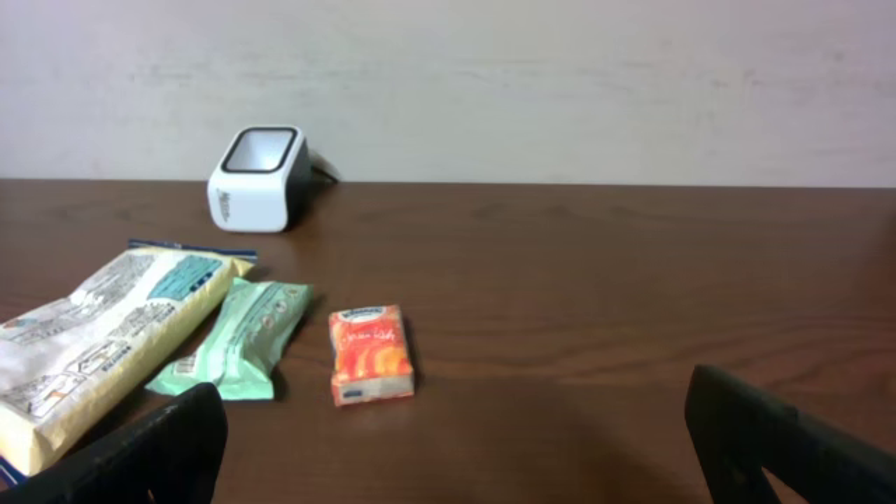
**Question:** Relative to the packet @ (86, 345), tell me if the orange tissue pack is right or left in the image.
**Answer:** right

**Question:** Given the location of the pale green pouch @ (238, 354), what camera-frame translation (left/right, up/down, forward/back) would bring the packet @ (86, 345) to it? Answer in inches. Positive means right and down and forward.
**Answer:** [4.2, 0.2, -0.3]

